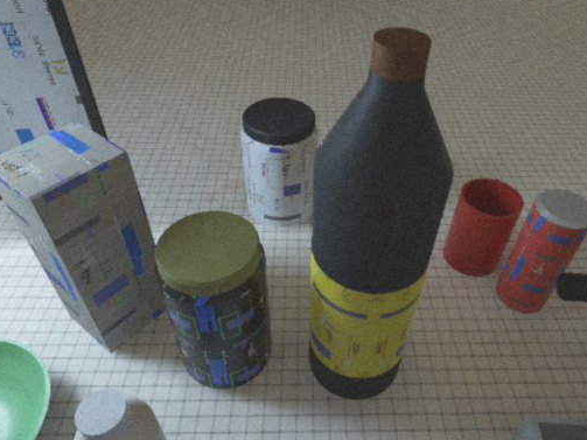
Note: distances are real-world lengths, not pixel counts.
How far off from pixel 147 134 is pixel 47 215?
1.370ft

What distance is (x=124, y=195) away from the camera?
0.387m

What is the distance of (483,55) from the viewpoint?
0.951m

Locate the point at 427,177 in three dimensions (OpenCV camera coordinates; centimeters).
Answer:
(7.6, -2.4, 26.3)

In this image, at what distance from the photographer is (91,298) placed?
0.409 meters

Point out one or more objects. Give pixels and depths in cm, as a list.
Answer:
- can (544, 249): 42.1 cm
- jar (216, 297): 34.2 cm
- box (84, 228): 37.2 cm

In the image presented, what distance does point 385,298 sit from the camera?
1.049ft

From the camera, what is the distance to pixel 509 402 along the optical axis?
16.41 inches

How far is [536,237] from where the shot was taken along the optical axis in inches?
16.61

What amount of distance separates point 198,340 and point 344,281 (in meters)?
0.133

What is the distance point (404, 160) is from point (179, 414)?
30.4 centimetres

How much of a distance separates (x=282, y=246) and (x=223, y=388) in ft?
0.617

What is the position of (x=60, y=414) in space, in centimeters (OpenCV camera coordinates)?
(-20.1, 16.9, 41.9)

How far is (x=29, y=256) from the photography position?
55.6cm

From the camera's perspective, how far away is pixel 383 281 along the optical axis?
1.008ft
